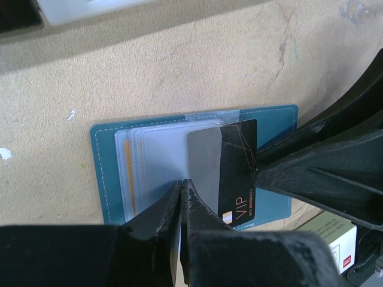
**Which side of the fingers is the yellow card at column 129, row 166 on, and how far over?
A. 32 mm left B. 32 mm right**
A. 32 mm left

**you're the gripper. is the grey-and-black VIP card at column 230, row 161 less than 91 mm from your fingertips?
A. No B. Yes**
B. Yes

